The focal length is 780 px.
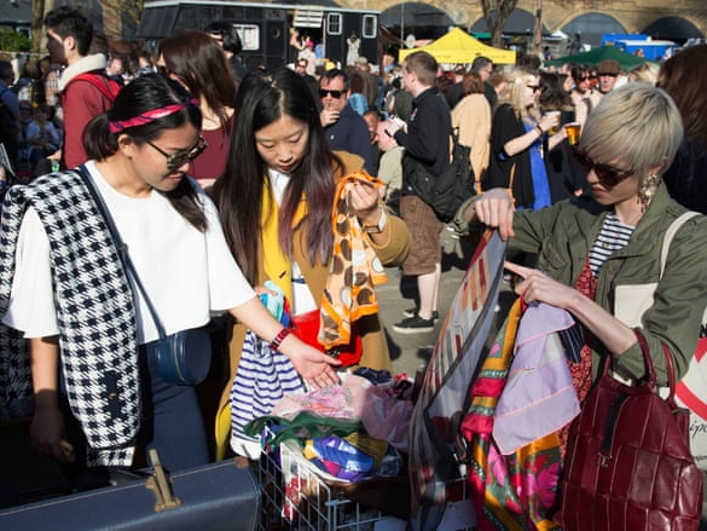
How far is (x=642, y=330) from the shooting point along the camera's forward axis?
2.09m

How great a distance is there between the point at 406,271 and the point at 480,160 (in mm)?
1711

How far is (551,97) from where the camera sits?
29.2 feet

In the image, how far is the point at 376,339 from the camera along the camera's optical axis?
305 centimetres

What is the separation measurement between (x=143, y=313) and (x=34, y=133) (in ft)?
36.6

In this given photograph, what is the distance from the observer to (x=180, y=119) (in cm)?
244

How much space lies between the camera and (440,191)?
6150 mm

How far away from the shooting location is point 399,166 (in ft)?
27.1

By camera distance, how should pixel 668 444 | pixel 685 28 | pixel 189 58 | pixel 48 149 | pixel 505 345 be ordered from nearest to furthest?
pixel 668 444 < pixel 505 345 < pixel 189 58 < pixel 48 149 < pixel 685 28

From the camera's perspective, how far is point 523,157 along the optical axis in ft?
22.1

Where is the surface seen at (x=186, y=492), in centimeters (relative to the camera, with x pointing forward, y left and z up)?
(186, 40, -54)

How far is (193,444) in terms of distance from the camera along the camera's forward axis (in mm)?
2727

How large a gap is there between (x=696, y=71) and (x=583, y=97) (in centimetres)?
769

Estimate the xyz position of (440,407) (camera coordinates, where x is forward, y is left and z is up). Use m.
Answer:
(1.93, -0.22, -0.35)

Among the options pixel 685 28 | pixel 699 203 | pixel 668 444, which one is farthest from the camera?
pixel 685 28

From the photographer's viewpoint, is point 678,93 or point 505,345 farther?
point 678,93

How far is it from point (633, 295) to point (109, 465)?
1.68 m

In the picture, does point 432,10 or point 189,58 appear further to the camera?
point 432,10

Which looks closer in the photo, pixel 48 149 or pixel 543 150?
pixel 543 150

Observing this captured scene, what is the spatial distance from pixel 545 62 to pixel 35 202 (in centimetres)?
2782

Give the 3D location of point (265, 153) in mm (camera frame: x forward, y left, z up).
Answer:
(2867, 324, 413)

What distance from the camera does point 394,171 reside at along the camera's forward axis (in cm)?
828

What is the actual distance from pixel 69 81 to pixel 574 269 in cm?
332
